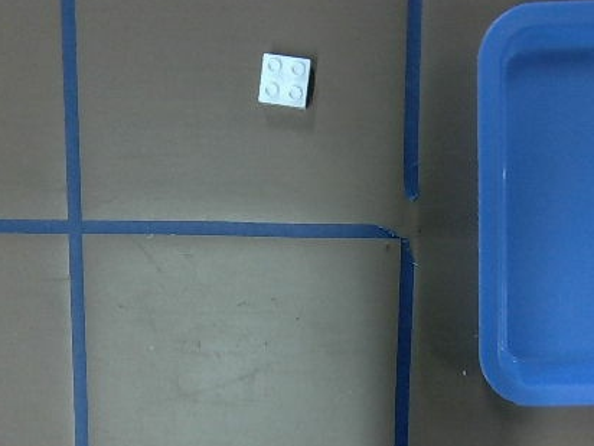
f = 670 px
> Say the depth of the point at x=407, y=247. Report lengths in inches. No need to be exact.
approximately 19 inches
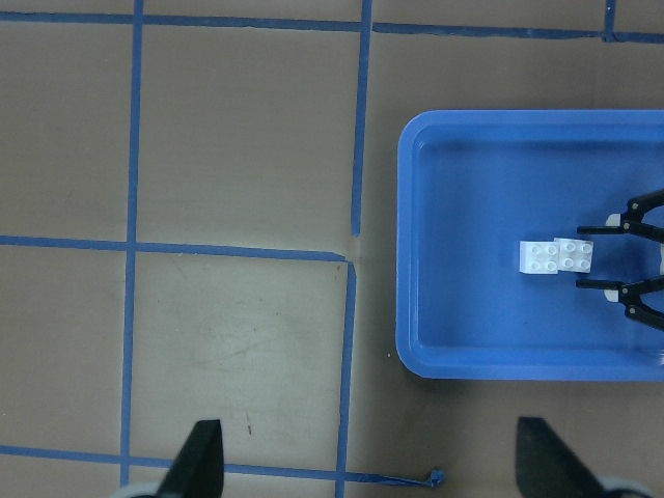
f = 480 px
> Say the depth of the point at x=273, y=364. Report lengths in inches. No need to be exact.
approximately 21 inches
